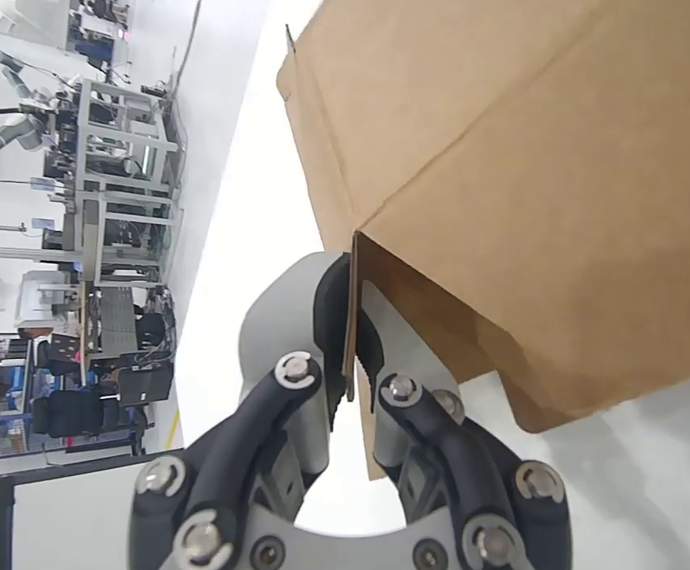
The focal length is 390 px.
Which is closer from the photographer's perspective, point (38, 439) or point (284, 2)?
point (284, 2)

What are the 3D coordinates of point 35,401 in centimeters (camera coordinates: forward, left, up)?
(389.4, 325.4, -121.7)

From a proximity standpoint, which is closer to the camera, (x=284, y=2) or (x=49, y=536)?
(x=284, y=2)

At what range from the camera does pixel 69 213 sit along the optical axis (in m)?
3.618

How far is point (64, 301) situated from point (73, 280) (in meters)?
0.297

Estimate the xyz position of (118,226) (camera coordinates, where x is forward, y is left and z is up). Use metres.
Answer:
(4.352, 2.599, 0.667)

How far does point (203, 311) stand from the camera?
1.412 ft

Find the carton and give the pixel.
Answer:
(530, 141)

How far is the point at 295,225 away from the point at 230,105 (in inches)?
99.96

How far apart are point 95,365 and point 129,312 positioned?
2.076 feet

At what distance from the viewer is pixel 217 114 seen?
2662 mm

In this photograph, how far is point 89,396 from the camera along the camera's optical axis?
4122 mm

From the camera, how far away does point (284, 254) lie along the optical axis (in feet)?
0.893

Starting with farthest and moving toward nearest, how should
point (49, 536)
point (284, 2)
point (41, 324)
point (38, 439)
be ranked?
point (38, 439)
point (41, 324)
point (49, 536)
point (284, 2)

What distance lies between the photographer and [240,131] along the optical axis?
0.349 meters

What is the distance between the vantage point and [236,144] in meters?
0.360

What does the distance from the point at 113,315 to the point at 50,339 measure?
0.659m

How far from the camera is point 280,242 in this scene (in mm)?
279
